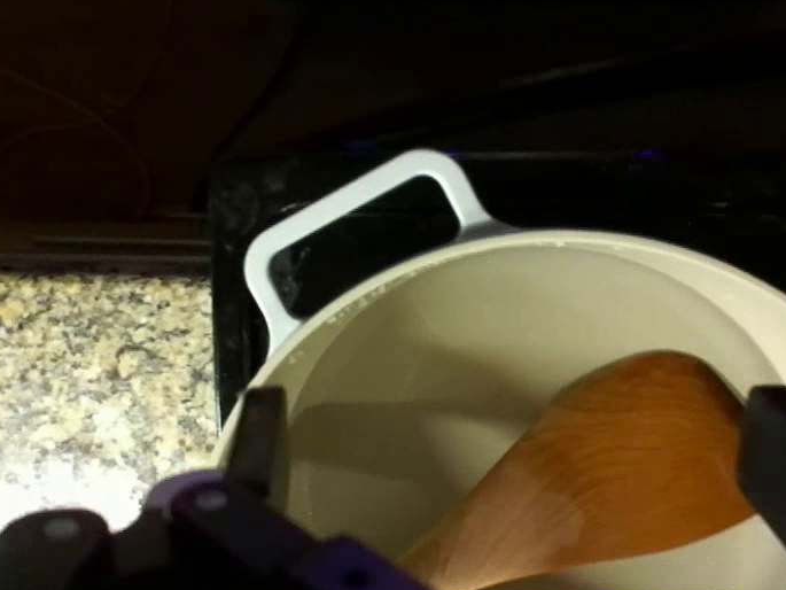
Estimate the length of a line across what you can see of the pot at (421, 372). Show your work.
True size ≈ 16.4 cm
Edge pixels: (254, 378), (779, 291)
Size in pixels = √((779 - 254)² + (378 - 291)²) = 532 px
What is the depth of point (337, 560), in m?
0.10
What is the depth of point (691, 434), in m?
0.35
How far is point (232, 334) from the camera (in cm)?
39.3
